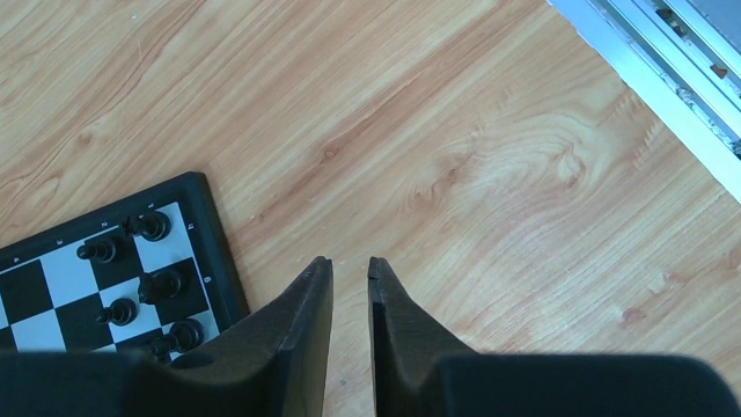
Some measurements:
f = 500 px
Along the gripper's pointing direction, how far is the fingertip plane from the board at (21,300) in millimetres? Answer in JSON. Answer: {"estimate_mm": 67}
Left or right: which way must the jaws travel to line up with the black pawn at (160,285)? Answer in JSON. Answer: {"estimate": "left"}
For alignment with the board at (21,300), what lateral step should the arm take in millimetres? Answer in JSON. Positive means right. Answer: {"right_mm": -205}
